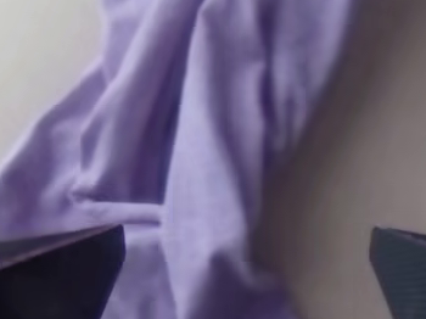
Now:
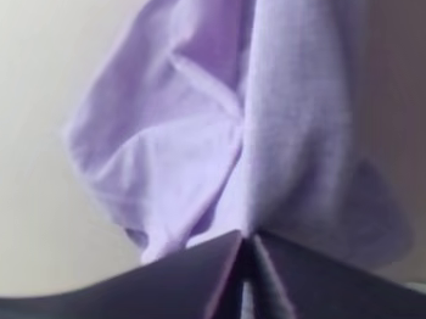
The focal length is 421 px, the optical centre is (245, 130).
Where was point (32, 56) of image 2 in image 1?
out of view
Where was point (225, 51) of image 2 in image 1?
[136, 199]
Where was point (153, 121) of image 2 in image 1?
hidden
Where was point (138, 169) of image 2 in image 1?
hidden
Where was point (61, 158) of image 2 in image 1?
out of view
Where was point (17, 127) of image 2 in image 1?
out of view
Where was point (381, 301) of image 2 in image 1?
on the gripper
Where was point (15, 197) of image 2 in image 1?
out of view
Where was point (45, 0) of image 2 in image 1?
out of view
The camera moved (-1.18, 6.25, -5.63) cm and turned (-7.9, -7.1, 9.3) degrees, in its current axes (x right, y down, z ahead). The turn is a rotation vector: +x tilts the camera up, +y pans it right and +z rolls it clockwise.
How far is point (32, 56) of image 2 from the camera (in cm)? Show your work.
In image 1: out of view, so can't triangulate
Depth ≈ 30.5 cm
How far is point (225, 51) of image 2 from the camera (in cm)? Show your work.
In image 1: (136, 199)
Lens distortion: small
With the camera's turn undone = (136, 199) rotated by (7.9, 7.1, -9.3) degrees = (199, 152)
Disparity in y = 152 − 51 = 101 px
Pixels from centre = 152 − 130 = 22 px
Depth = (focal length × move down − pixels from centre × move ahead) ÷ disparity = (421 × 6.25 − 22 × (-5.63)) ÷ 101 = (2631.25 − (-123.86)) ÷ 101 = 2755.11 ÷ 101 = 27.3 cm
